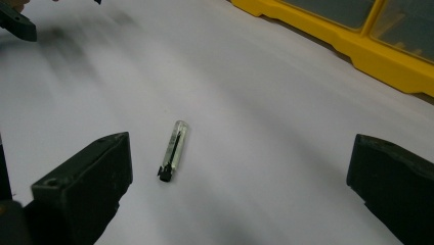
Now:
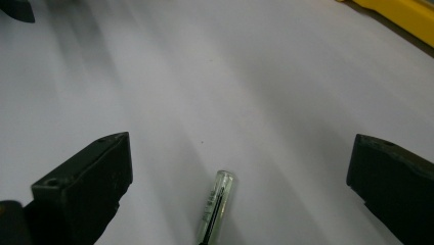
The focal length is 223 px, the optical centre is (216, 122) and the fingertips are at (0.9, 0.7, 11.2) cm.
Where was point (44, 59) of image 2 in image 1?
[38, 75]
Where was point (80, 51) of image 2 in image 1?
[67, 66]
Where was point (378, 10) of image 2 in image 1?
[281, 19]
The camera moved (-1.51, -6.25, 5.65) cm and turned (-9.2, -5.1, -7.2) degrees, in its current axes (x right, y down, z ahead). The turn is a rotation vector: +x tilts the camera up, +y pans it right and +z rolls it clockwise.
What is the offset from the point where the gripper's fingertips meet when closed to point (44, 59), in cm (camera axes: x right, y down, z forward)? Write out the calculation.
Match in image 1: (38, 75)
Lens distortion: small
Corrected for the turn = (38, 75) rotated by (9.2, 5.1, 7.2) degrees = (69, 19)
Disparity in y = 19 - 59 = -40 px
Pixels from centre = 19 - 122 = -103 px
Depth = (focal length * move down - pixels from centre * move ahead) / disparity = (223 * (-6.25) - (-103) * 5.65) / (-40) = (-1393.75 - (-581.95)) / (-40) = -811.8 / (-40) = 20.3 cm
Right of the camera = (x - centre x) * depth / focal length = (44 - 216) * 20.3 / 223 = -15.7 cm
Down from the camera = (y - centre y) * depth / focal length = (59 - 122) * 20.3 / 223 = -5.7 cm
From the fingertips = (right, down, depth) - fingertips = (-15.7, -5.7, 20.3) - (0.9, 0.7, 11.2) = (-16.6, -6.4, 9.1) cm
If I closed now, would that point be between the fingertips? no
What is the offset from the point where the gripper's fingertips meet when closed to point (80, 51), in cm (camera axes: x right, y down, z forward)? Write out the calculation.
Match in image 1: (67, 66)
Lens distortion: small
Corrected for the turn = (67, 66) rotated by (9.2, 5.1, 7.2) degrees = (97, 13)
Disparity in y = 13 - 51 = -38 px
Pixels from centre = 13 - 122 = -109 px
Depth = (focal length * move down - pixels from centre * move ahead) / disparity = (223 * (-6.25) - (-109) * 5.65) / (-38) = (-1393.75 - (-615.85)) / (-38) = -777.9 / (-38) = 20.5 cm
Right of the camera ≈ -12.7 cm
Down from the camera ≈ -6.6 cm
From the fingertips = (right, down, depth) - fingertips = (-12.7, -6.6, 20.5) - (0.9, 0.7, 11.2) = (-13.6, -7.3, 9.3) cm
If I closed now, would that point be between the fingertips? no
